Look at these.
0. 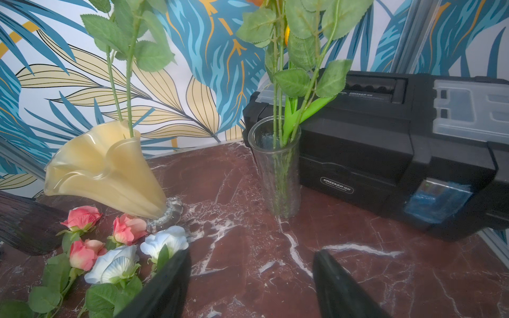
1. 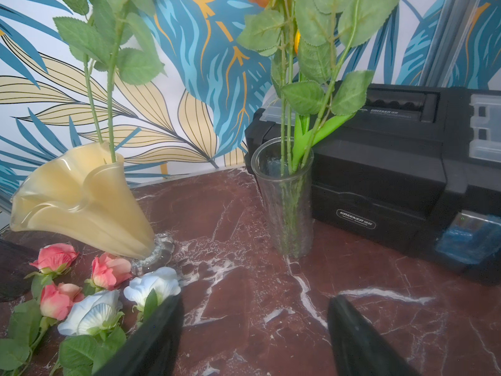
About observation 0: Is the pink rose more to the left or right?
left
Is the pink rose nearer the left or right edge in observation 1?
left
